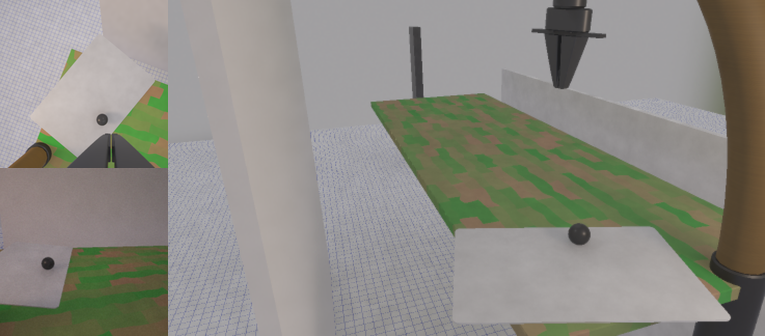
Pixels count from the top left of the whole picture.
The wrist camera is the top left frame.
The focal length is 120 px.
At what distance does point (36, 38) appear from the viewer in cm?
151.4

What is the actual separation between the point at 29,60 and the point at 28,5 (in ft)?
2.07

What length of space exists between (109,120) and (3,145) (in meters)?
1.60

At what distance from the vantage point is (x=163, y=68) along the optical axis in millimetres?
1152

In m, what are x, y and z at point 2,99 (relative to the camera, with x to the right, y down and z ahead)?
(-0.903, 0.175, 1.587)

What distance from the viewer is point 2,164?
5.177 ft

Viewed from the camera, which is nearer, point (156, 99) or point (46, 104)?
point (156, 99)

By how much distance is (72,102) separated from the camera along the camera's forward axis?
0.47 metres

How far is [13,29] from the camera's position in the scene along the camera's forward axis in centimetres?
157.1

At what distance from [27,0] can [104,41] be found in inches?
60.03

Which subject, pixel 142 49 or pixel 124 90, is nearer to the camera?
pixel 124 90

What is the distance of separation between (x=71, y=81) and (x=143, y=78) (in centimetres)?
27.4

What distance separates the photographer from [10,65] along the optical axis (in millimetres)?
1572

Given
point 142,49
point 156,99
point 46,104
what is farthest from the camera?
point 142,49

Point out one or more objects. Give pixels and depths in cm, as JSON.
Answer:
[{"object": "ball", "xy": [102, 120], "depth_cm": 40.8}]

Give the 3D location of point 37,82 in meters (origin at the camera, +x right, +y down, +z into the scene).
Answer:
(-0.509, -0.021, 1.507)

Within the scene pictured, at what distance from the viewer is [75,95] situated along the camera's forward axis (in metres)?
0.47

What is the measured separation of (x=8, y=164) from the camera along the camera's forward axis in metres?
1.56
